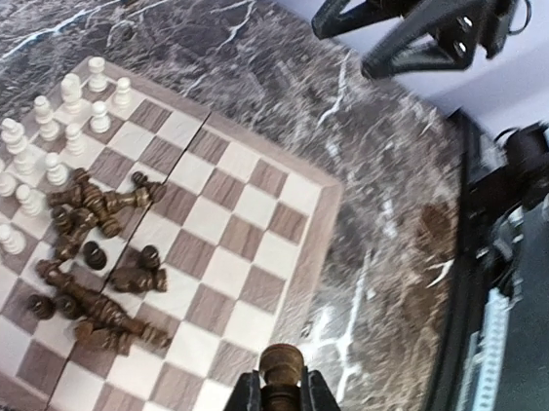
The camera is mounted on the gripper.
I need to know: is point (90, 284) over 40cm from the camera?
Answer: no
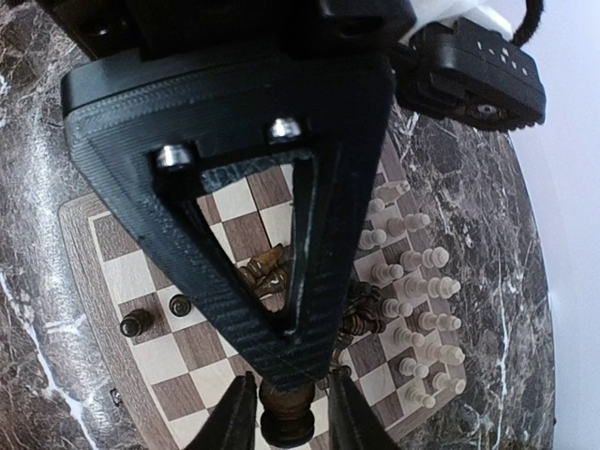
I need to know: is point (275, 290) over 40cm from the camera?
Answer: no
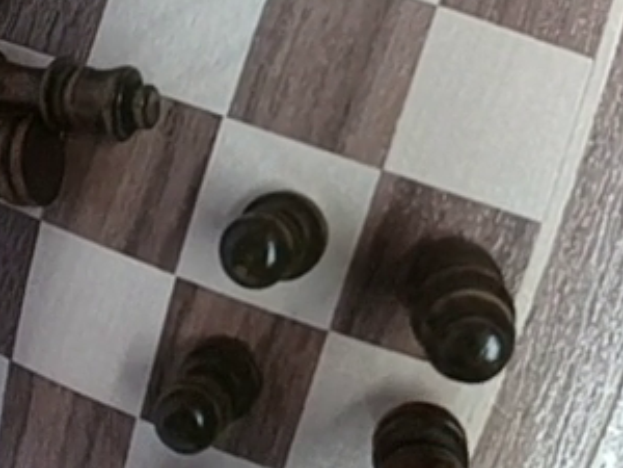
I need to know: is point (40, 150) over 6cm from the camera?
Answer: yes
